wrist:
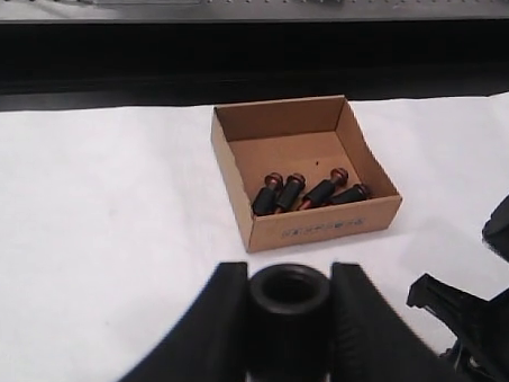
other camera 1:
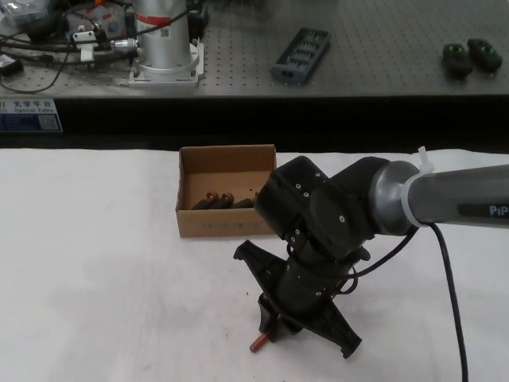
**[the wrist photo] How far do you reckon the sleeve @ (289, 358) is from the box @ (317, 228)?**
~0.413m

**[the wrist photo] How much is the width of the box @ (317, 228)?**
~0.157m

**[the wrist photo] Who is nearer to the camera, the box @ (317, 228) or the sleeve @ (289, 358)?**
the sleeve

